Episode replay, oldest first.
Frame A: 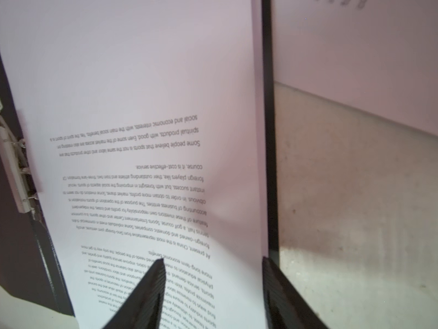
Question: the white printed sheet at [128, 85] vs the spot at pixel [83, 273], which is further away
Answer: the spot at pixel [83, 273]

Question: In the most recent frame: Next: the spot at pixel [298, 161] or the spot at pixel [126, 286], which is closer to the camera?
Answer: the spot at pixel [298, 161]

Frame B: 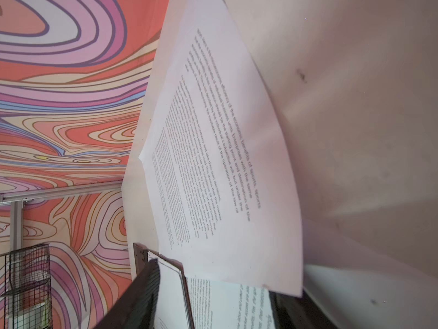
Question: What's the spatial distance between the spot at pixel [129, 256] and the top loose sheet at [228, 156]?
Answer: 31.5 inches

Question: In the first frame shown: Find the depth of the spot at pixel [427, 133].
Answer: 3.1 inches

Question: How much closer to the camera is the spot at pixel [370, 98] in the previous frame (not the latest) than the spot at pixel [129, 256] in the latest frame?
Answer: 26.2 inches

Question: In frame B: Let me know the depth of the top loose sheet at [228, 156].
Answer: 5.5 inches

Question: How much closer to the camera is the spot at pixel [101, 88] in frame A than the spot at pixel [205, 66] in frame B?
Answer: 1.3 inches

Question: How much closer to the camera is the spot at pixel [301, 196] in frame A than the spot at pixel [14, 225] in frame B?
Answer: 21.9 inches

